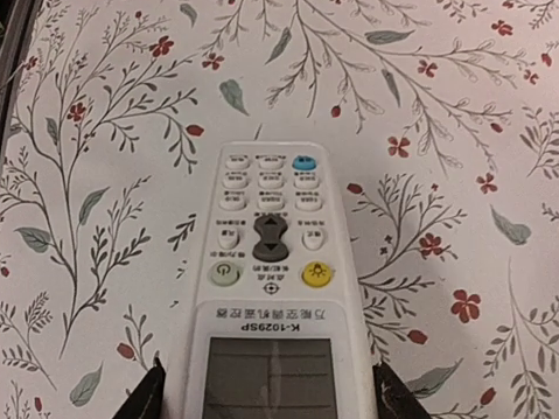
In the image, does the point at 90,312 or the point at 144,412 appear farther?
the point at 90,312

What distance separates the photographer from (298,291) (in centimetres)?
9.9

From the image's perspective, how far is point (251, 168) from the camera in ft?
0.45

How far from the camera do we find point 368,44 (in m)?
0.24

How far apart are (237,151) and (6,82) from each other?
0.27m

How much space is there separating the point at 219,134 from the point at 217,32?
87 millimetres

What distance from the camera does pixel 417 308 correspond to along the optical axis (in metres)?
0.18

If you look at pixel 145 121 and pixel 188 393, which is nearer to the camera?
pixel 188 393

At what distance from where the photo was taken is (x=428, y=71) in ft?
0.75

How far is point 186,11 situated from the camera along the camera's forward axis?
27.1cm

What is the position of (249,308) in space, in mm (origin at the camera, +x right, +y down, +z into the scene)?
(-7, 24, 95)

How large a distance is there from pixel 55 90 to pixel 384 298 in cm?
26.9

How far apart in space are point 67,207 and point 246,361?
0.19 meters

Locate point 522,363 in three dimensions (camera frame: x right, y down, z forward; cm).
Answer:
(12.2, 7.9, 16.5)

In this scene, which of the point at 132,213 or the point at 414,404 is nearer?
the point at 414,404

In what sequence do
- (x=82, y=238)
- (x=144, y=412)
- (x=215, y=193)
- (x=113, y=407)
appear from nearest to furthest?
(x=144, y=412)
(x=215, y=193)
(x=113, y=407)
(x=82, y=238)

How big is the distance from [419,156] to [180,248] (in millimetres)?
139

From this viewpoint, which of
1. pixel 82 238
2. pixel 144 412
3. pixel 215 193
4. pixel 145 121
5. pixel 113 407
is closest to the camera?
pixel 144 412

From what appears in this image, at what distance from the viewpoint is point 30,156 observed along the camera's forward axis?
0.24 meters

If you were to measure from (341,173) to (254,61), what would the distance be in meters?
0.10

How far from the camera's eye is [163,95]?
9.62 inches

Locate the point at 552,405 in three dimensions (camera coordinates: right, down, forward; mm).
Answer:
(139, 102, 155)

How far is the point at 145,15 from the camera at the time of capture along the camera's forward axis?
276mm
